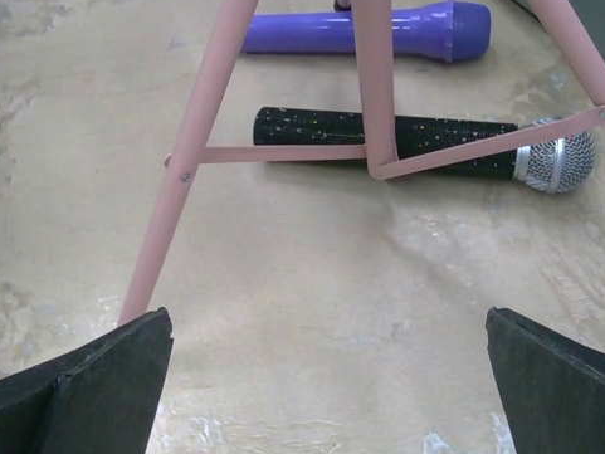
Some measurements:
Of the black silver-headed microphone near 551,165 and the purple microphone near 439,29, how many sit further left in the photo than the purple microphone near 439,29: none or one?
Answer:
None.
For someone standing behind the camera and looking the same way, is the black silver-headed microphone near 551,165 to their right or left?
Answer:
Right.
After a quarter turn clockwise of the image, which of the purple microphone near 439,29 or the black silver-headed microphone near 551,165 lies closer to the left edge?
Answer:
The black silver-headed microphone.
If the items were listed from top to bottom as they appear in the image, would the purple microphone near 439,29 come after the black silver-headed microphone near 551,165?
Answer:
No.
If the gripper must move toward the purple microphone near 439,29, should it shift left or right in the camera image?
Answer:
Right.
